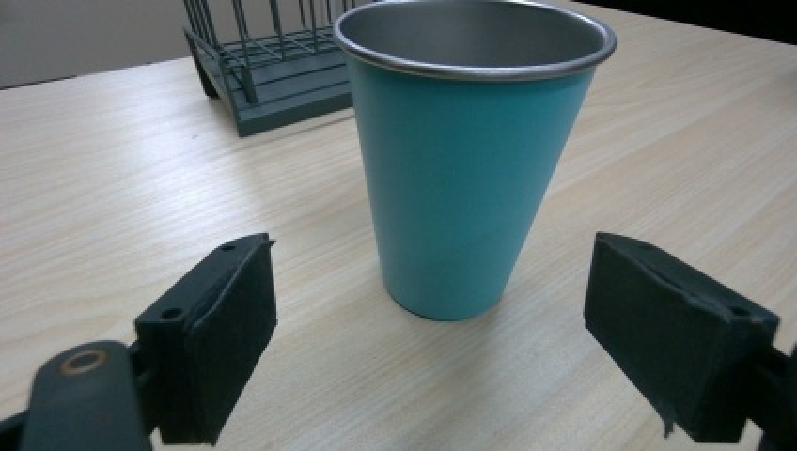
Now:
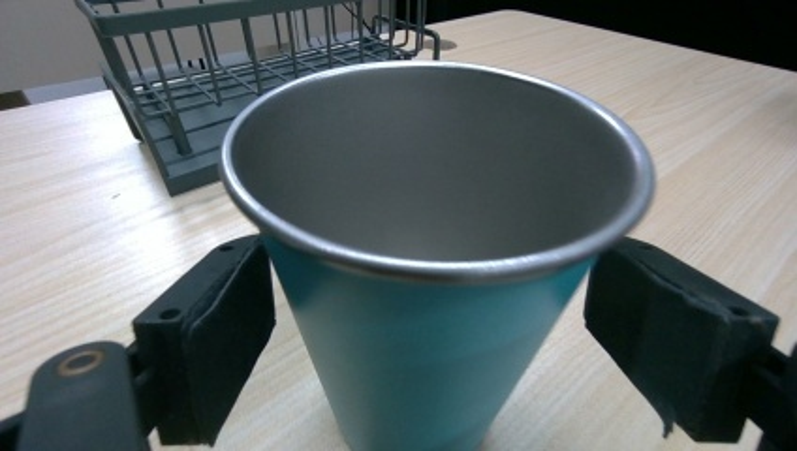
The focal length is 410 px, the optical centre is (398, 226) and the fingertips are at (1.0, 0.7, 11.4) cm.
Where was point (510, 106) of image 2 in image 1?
[528, 28]
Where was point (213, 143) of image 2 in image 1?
[273, 95]
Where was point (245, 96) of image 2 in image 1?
[302, 55]
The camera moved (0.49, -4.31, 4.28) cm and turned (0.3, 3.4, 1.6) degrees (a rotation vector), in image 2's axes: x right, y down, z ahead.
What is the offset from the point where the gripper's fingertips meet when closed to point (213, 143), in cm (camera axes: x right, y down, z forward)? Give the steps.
Same point in image 1: (273, 95)
Lens distortion: small
With the camera's turn undone = (273, 95) rotated by (-0.3, -3.4, -1.6) degrees = (242, 99)
Shift in y = 99 - 143 = -44 px
Pixels from centre = 99 - 226 = -127 px
Depth = (focal length * move down - pixels from centre * move ahead) / shift = (410 * (-4.31) - (-127) * 4.28) / (-44) = (-1767.1 - (-543.56)) / (-44) = -1223.54 / (-44) = 27.8 cm
Right of the camera ≈ -12.7 cm
Down from the camera ≈ -5.7 cm
Offset = (right, down, depth) - fingertips = (-12.7, -5.7, 27.8) - (1.0, 0.7, 11.4) = (-13.7, -6.4, 16.4) cm
Between the fingers? no
